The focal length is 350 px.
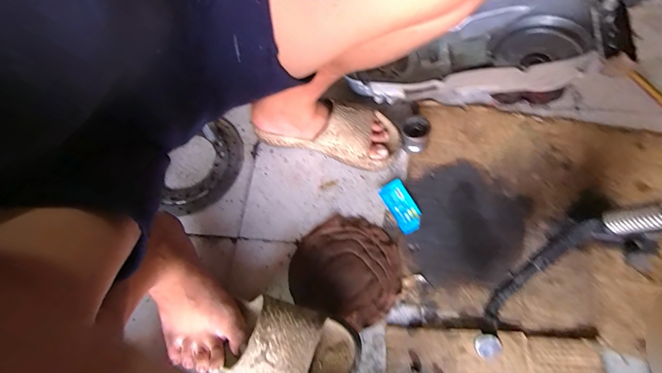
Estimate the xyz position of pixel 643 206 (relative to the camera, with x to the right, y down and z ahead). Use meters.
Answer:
(0.363, 0.024, 0.407)

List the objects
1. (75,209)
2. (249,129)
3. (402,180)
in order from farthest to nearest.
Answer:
(249,129) → (402,180) → (75,209)

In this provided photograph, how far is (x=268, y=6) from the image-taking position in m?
0.306

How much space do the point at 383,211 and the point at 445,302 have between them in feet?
0.544

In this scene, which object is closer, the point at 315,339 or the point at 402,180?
the point at 315,339

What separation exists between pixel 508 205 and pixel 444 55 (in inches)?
12.26

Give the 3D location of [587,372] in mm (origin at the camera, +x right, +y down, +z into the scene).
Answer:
(336, 243, 459)

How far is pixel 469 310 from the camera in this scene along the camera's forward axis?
505mm

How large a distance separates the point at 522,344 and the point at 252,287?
0.387 m

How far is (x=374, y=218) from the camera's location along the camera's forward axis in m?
0.579

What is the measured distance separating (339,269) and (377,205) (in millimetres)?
128

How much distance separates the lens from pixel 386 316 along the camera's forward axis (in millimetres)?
505

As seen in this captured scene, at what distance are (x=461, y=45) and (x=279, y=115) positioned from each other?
38.7 centimetres

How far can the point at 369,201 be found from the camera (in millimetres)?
595

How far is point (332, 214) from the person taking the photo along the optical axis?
58.4 centimetres

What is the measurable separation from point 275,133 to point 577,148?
0.533m

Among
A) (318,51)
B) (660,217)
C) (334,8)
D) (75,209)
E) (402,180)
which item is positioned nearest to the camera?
(75,209)

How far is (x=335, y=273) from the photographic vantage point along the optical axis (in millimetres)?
537

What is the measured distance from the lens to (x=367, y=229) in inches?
22.24

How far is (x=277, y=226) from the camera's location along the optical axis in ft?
1.929

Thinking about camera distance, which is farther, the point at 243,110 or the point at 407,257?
the point at 243,110

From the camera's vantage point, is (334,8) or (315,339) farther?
(315,339)

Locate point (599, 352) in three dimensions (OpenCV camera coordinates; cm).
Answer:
(36.1, 22.2, 47.0)
